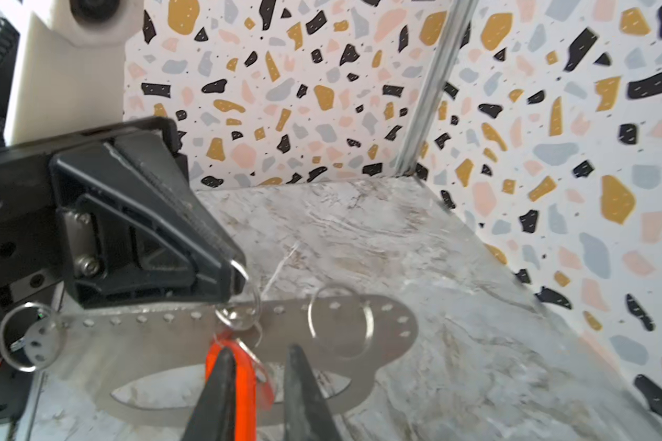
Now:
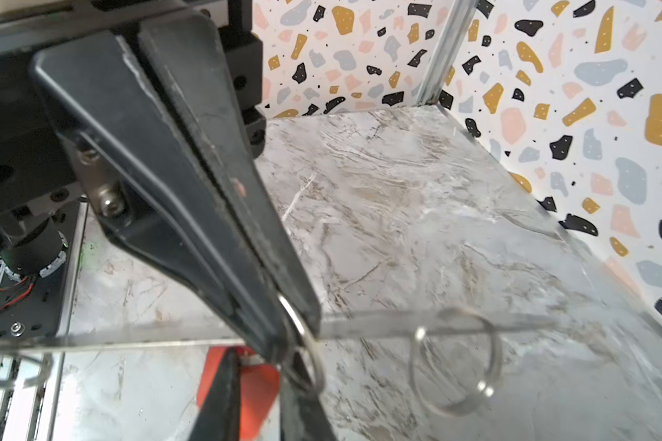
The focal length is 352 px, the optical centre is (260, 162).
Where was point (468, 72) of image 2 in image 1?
[440, 147]
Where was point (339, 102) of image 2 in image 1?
[321, 171]
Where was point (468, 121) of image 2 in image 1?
[443, 192]
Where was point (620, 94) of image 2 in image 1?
[575, 174]
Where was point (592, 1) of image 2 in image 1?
[542, 91]
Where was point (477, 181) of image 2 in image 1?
[454, 252]
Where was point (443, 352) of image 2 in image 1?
[429, 435]
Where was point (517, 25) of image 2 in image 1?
[480, 108]
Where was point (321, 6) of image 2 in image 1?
[303, 85]
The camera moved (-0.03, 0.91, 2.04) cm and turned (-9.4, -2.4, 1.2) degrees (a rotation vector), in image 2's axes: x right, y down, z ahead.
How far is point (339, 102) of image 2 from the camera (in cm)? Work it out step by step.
Match in image 1: (321, 171)
Lens distortion: small
With the camera's turn undone = (321, 171) rotated by (9.4, 2.4, -1.2) degrees = (337, 111)
Parallax in y = 111 - 102 = 9 px, too small to triangulate
Depth ≈ 81.4 cm
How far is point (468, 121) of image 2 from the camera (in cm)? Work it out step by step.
Match in image 1: (443, 192)
Lens distortion: small
With the camera's turn undone = (443, 192) rotated by (9.4, 2.4, -1.2) degrees = (462, 130)
Parallax in y = 130 - 121 = 9 px, too small to triangulate
Depth ≈ 75.0 cm
